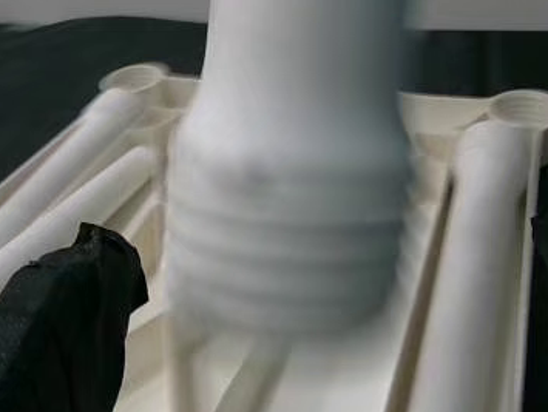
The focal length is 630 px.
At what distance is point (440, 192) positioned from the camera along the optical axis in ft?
1.301

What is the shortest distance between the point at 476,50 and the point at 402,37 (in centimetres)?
55.1

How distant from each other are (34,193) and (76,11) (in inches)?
19.49

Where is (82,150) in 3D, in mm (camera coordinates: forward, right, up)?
(453, -135, 39)

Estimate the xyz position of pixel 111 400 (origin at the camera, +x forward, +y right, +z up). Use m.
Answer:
(0.093, -0.023, -0.028)

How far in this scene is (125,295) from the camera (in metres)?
0.099

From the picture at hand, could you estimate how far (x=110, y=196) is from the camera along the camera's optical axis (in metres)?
0.406

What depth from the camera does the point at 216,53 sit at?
10.7 centimetres

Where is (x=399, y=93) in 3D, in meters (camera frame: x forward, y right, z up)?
(0.108, 0.022, 0.020)

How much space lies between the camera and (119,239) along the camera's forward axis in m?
0.100

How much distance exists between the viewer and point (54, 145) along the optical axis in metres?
0.472

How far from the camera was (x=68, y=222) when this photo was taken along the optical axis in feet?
1.253

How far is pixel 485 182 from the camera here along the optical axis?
0.373 meters

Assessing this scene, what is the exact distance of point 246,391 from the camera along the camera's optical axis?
0.966ft
